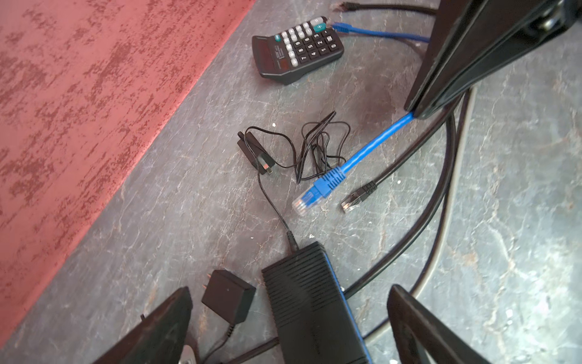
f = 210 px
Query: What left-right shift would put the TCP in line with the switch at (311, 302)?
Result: right by 2.2 centimetres
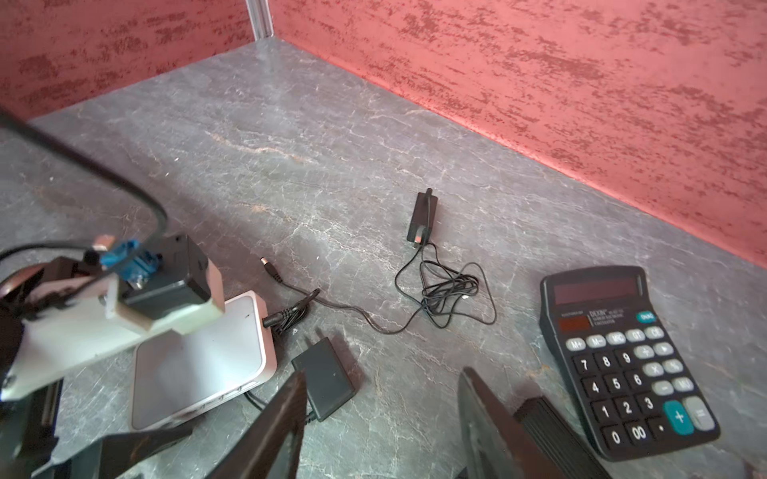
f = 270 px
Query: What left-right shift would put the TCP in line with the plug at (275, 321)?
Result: left by 9.2 centimetres
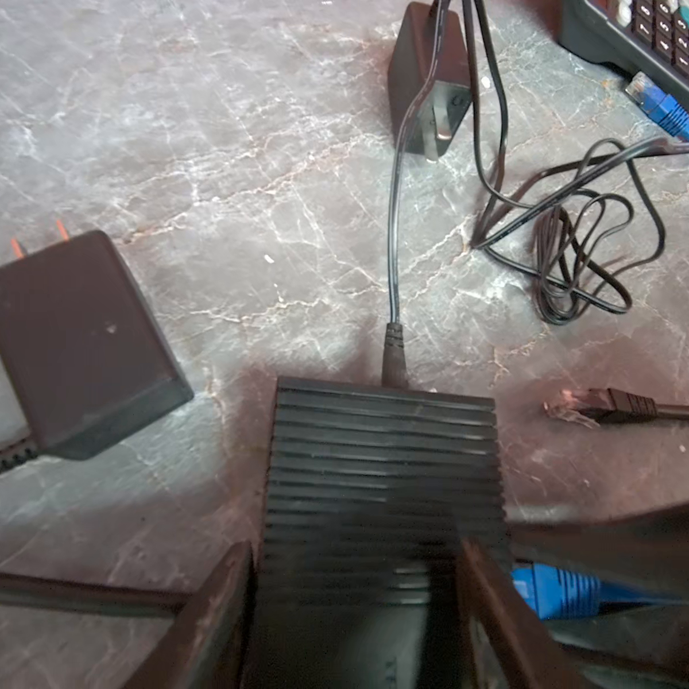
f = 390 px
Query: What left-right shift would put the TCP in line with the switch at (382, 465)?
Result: right by 0.8 centimetres
